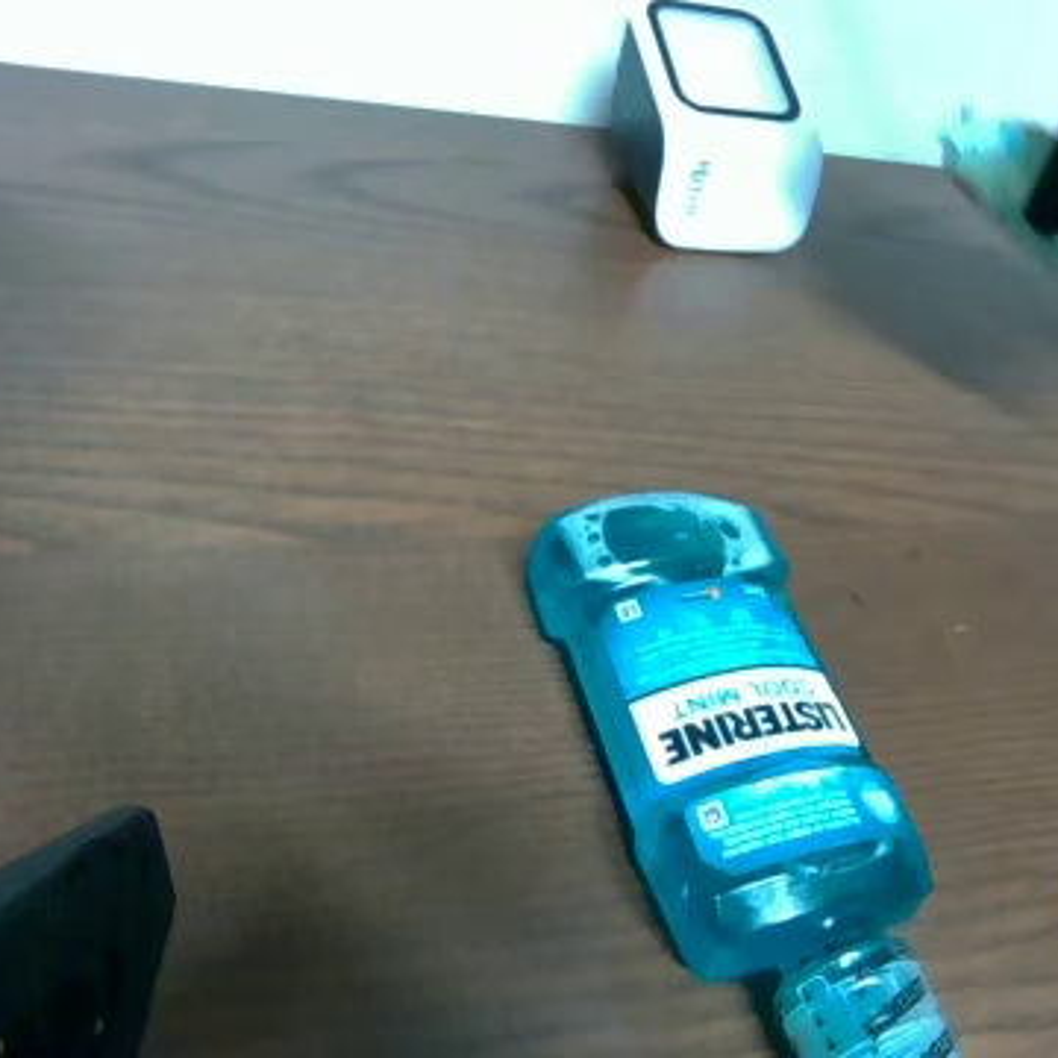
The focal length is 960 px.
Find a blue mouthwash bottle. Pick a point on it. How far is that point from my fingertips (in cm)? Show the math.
Where the fingertips would meet: pixel (608, 868), depth ≈ 9.5 cm
Blue mouthwash bottle: pixel (777, 847), depth ≈ 21.1 cm
Ahead = object depth − fingertip depth = 21.1 − 9.5 = 11.6 cm
Right of the fingertips ≈ 3.6 cm
Down from the fingertips ≈ 3.6 cm
Total distance = √(ahead² + right² + down²) = √(11.6² + 3.6² + 3.6²) = 12.7 cm
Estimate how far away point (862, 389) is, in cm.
43.2
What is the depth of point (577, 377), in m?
0.391
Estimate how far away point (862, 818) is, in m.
0.218
